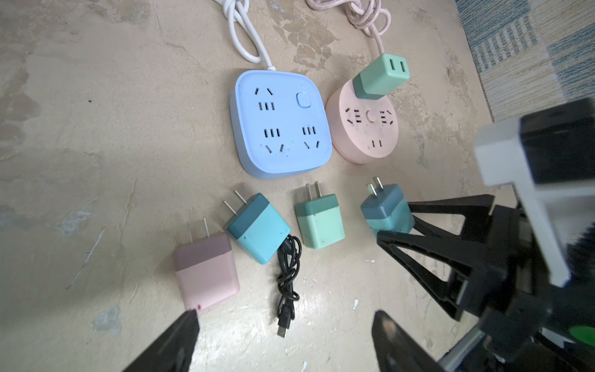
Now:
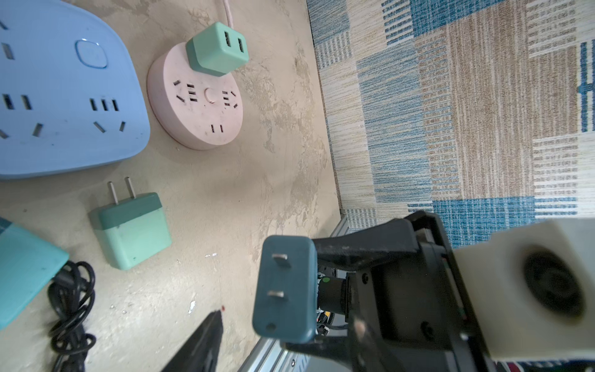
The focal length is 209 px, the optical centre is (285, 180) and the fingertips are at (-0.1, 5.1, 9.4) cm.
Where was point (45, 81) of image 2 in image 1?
[284, 119]
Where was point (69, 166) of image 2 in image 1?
[293, 169]
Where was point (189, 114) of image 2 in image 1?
[356, 133]
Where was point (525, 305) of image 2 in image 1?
out of view
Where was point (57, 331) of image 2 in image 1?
[280, 280]
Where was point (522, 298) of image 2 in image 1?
out of view
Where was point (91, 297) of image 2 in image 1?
[297, 263]
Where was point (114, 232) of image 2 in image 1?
[312, 219]
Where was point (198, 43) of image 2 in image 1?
[365, 76]
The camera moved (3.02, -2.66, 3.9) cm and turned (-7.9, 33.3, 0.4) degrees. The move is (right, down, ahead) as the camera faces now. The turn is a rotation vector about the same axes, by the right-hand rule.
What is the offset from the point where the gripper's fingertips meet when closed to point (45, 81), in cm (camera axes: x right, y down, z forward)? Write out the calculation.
Same point in image 1: (284, 119)
Lens distortion: small
Without the rotation = (284, 119) rotated by (7.9, -33.3, -0.4) degrees = (141, 69)
Disparity in x = 141 − 45 = 96 px
Pixels from centre = 141 − 285 = -144 px
Depth = (focal length × move right − pixels from centre × move ahead) / disparity = (209 × 3.02 − (-144) × 3.9) / 96 = (631.18 − (-561.6)) / 96 = 1192.78 / 96 = 12.4 cm
Right of the camera ≈ -14.4 cm
Down from the camera ≈ -5.5 cm
Offset = (right, down, depth) − fingertips = (-14.4, -5.5, 12.4) − (-0.1, 5.1, 9.4) = (-14.3, -10.6, 3.0) cm
Would the fingertips close on that exact spot? no
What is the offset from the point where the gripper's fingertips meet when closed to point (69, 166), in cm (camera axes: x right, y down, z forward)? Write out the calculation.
Same point in image 1: (293, 169)
Lens distortion: small
Without the rotation = (293, 169) rotated by (7.9, -33.3, -0.4) degrees = (157, 135)
Disparity in x = 157 − 69 = 88 px
Pixels from centre = 157 − 285 = -128 px
Depth = (focal length × move right − pixels from centre × move ahead) / disparity = (209 × 3.02 − (-128) × 3.9) / 88 = (631.18 − (-499.2)) / 88 = 1130.38 / 88 = 12.8 cm
Right of the camera = (x − centre x) × depth / focal length = (69 − 285) × 12.8 / 209 = -13.2 cm
Down from the camera = (y − centre y) × depth / focal length = (166 − 180) × 12.8 / 209 = -0.9 cm
Offset = (right, down, depth) − fingertips = (-13.2, -0.9, 12.8) − (-0.1, 5.1, 9.4) = (-13.1, -6.0, 3.4) cm
Would the fingertips close on that exact spot? no
